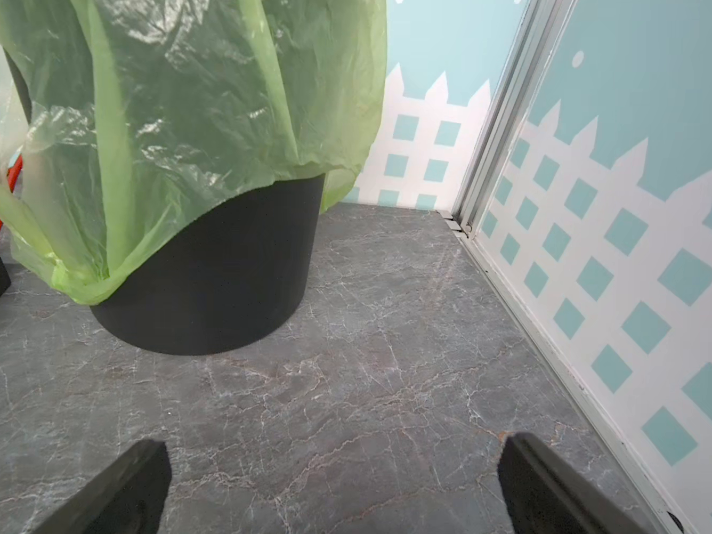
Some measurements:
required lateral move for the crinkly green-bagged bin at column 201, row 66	left
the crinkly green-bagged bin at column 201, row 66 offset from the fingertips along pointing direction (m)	0.084
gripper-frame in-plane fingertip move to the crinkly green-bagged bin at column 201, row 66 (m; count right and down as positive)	-0.050, -0.089
